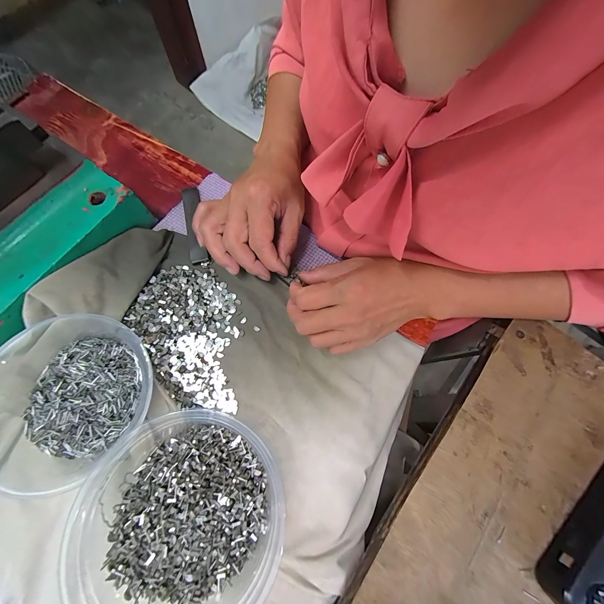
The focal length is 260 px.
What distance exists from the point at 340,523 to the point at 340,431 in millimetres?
69

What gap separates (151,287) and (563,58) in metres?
0.30

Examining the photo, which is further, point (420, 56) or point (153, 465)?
point (153, 465)

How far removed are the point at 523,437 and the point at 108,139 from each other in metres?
0.54

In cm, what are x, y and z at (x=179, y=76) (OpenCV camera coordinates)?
(-59.6, -109.8, 125.7)

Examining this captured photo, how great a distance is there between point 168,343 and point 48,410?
0.10 meters

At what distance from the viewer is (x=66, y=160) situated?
23.3 centimetres

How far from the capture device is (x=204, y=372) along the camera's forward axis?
0.773ft

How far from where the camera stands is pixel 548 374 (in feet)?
0.73

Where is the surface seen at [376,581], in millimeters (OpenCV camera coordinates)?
(51, 189, 175)

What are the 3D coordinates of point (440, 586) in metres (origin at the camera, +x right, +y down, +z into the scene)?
(0.094, 0.193, 0.175)

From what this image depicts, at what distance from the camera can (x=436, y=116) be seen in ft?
0.46

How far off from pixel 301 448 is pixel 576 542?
196 mm

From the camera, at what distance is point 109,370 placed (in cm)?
21.5

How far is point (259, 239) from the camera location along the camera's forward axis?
8.78 inches

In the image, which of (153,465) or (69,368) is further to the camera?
(69,368)

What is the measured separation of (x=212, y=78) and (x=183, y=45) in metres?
0.15

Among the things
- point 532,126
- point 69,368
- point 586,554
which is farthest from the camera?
point 69,368

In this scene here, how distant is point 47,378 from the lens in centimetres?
21.6

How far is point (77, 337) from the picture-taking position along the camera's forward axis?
22.3cm

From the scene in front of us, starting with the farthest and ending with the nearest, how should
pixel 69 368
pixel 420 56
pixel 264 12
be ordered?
pixel 264 12, pixel 69 368, pixel 420 56

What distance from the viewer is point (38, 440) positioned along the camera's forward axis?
0.658 feet

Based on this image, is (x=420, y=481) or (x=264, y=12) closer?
(x=420, y=481)
